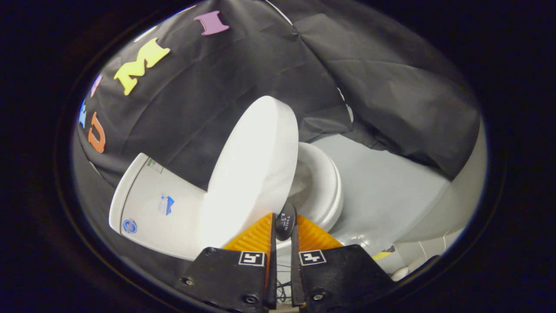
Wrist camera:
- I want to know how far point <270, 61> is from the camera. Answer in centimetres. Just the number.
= 55.7
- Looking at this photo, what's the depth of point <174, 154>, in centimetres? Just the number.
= 71.4
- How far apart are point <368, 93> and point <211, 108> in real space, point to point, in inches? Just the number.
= 30.7
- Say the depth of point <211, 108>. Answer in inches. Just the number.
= 25.6
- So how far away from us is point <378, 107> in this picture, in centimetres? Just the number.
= 44.0
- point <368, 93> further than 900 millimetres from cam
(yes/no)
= no
